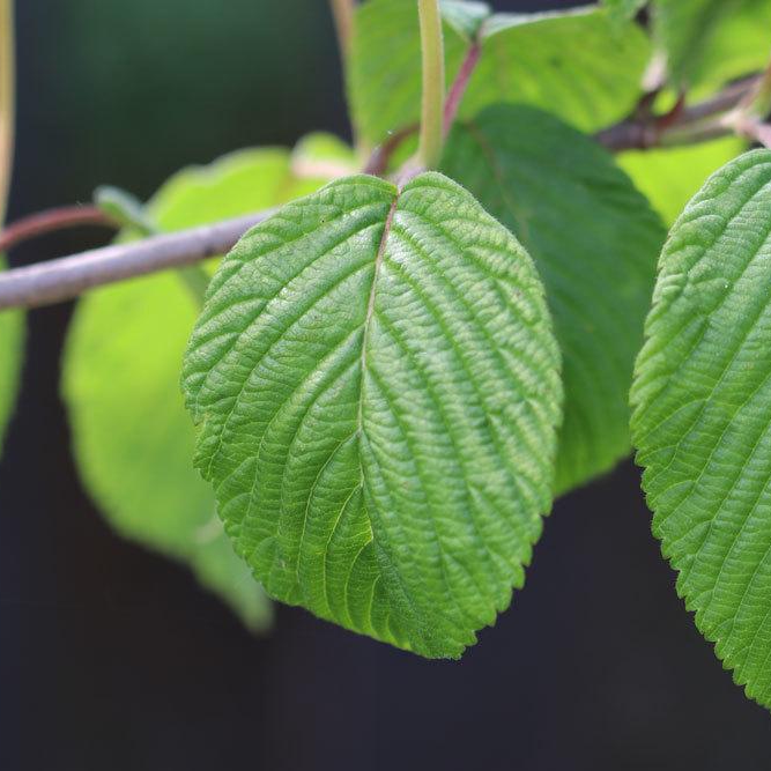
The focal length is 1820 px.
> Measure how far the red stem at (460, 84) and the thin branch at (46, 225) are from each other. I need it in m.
0.077 metres
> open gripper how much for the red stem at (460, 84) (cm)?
About 0.2 centimetres across.
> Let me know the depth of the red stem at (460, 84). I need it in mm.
Roughly 263 millimetres from the viewpoint.
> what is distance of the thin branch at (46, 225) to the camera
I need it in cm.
It's about 29.6 centimetres away.
